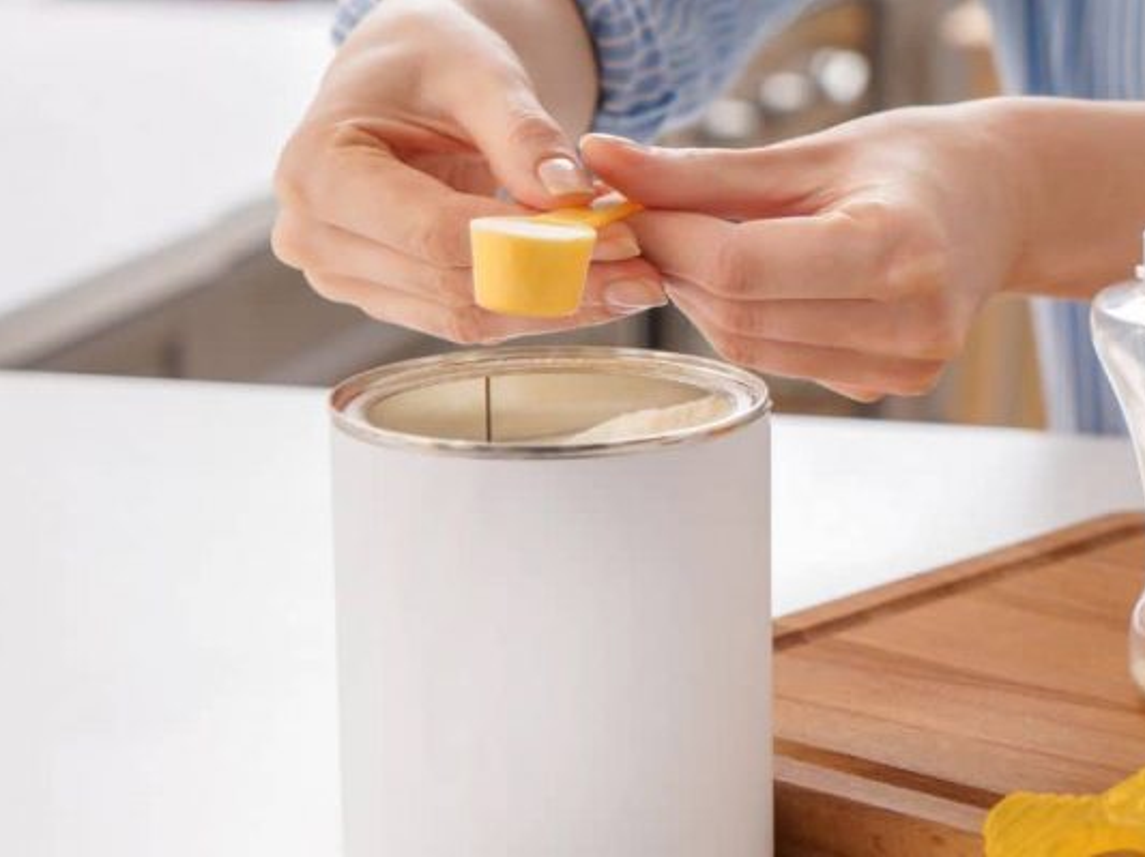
Of the surface at (x=551, y=374) and the surface at (x=29, y=553), the more remote from the camera is the surface at (x=29, y=553).
Going straight from the container rim at (x=542, y=359) to the surface at (x=361, y=628) covers 9.3 centimetres.
The camera depth at the container rim at (x=542, y=359) is 102.8 centimetres.
Along the camera's viewing axis, the surface at (x=361, y=628) is 97.9 centimetres out.
